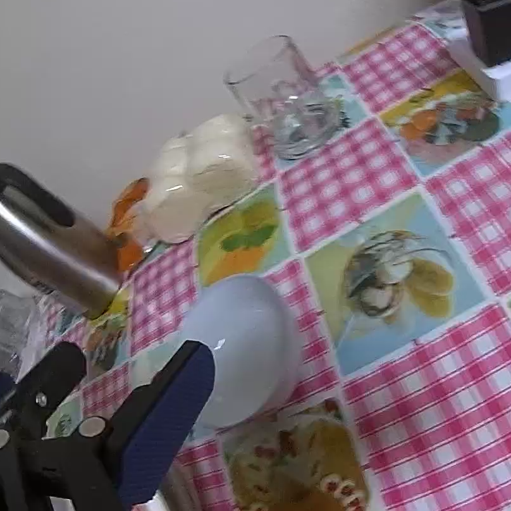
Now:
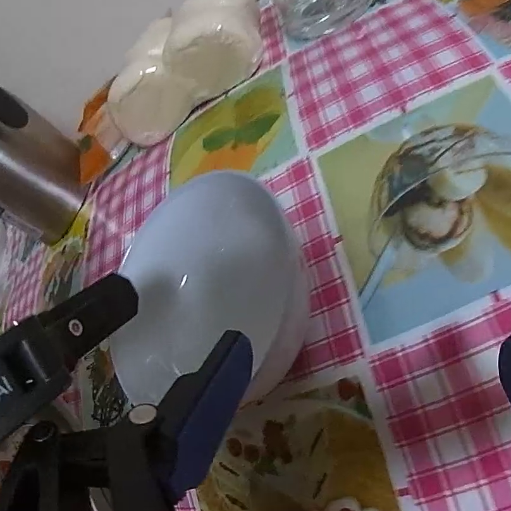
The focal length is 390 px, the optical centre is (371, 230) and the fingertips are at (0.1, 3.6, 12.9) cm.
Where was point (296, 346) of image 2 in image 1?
[294, 382]
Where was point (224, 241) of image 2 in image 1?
[246, 317]
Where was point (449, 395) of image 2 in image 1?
[389, 403]
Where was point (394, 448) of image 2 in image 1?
[359, 439]
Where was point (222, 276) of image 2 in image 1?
[246, 340]
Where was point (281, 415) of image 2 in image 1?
[289, 426]
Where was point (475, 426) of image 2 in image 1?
[406, 421]
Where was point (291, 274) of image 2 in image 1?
[288, 337]
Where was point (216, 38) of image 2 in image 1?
[225, 165]
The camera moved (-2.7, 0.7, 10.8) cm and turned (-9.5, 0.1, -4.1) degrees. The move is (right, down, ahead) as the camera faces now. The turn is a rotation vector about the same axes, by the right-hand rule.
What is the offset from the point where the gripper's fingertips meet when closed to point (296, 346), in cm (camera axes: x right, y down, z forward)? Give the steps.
Same point in image 1: (294, 382)
Lens distortion: too large to triangulate
Depth ≈ 13.7 cm
Right of the camera ≈ -2.8 cm
Down from the camera ≈ 4.3 cm
From the fingertips = (right, down, depth) − fingertips = (-2.8, 4.3, 13.7) − (0.1, 3.6, 12.9) = (-2.9, 0.7, 0.8) cm
Between the fingers? maybe
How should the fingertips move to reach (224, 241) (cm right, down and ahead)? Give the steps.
Same point in image 1: (246, 317)
Lens distortion: too large to triangulate
Depth ≈ 18.4 cm
Right of the camera ≈ -7.3 cm
Down from the camera ≈ 0.5 cm
From the fingertips = (right, down, depth) − fingertips = (-7.3, 0.5, 18.4) − (0.1, 3.6, 12.9) = (-7.4, -3.1, 5.5) cm
Between the fingers? no
